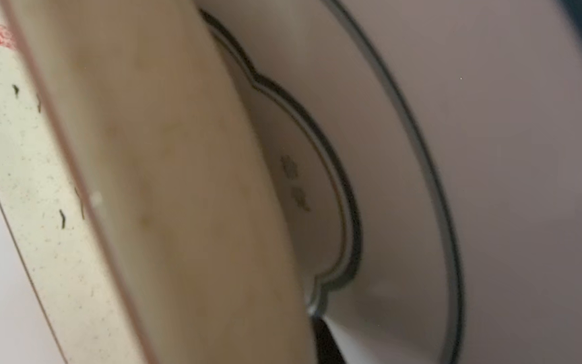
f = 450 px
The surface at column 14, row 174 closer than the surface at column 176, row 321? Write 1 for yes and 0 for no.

0

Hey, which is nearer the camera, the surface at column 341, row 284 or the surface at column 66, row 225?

the surface at column 341, row 284

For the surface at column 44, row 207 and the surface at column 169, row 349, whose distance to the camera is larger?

the surface at column 44, row 207

